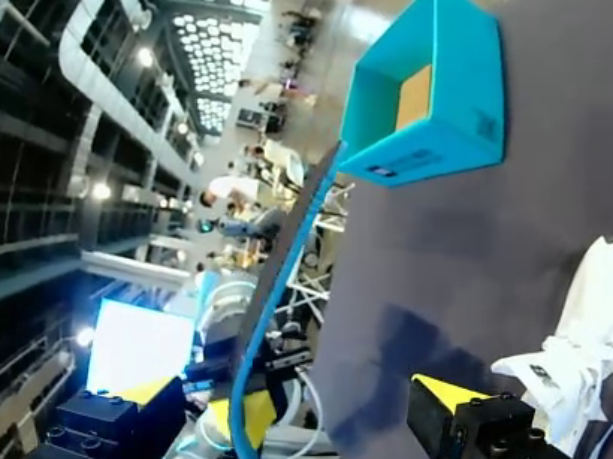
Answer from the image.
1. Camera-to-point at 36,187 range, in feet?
13.8
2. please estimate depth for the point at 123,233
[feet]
23.0
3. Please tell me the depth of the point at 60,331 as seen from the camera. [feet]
16.9
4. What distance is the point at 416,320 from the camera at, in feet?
1.7
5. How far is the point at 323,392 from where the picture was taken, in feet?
2.6
